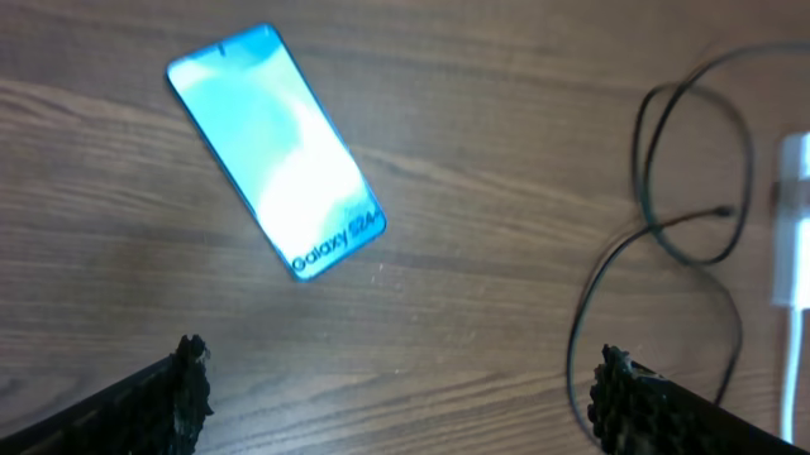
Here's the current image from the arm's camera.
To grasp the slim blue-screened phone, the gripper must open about 0.074 m.
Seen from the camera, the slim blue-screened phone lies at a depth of 0.269 m.
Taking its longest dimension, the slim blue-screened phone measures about 0.157 m.
